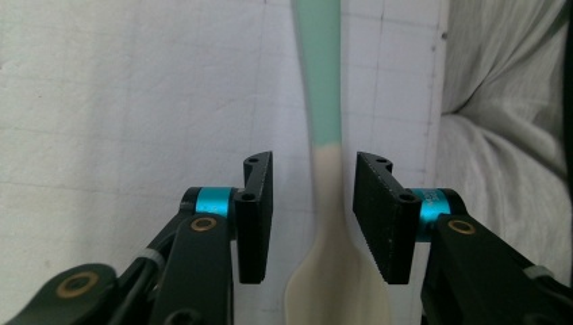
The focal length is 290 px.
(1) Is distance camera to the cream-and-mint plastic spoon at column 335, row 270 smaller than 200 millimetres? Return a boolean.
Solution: True
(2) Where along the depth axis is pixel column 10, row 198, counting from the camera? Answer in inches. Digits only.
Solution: 4.3
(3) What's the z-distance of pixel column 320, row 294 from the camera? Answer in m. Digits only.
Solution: 0.101
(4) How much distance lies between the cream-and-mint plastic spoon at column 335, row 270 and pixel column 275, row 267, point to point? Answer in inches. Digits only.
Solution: 1.0
